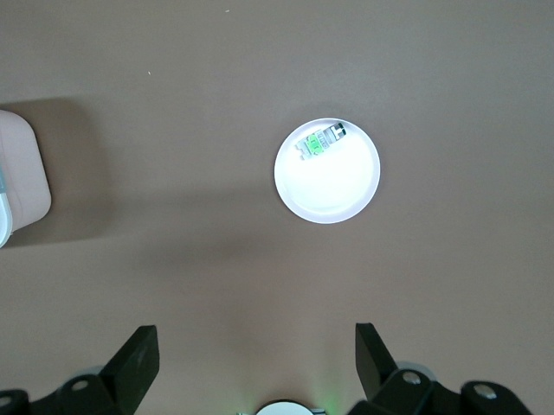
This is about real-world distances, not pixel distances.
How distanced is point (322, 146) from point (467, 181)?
0.277 metres

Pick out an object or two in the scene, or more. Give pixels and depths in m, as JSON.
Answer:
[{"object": "pink plate", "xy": [333, 194], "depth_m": 0.607}]

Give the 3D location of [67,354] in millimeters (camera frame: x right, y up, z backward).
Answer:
(-439, -303, -688)

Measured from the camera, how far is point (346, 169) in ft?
1.959

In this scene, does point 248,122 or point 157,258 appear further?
point 157,258

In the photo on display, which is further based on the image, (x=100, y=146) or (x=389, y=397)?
(x=100, y=146)

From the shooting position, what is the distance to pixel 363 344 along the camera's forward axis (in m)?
0.134

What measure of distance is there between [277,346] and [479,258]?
16.87 inches

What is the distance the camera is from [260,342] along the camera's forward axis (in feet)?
2.219

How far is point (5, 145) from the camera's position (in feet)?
1.635

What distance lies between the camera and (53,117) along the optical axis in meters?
0.587

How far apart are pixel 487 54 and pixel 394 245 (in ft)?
1.192

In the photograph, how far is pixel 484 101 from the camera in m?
0.572

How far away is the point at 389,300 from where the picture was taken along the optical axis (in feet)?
2.143

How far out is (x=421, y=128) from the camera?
0.583 meters

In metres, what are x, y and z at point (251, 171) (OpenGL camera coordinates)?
(-0.049, 0.067, -0.603)

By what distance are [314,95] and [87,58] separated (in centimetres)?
39.2

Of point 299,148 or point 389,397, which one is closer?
point 389,397
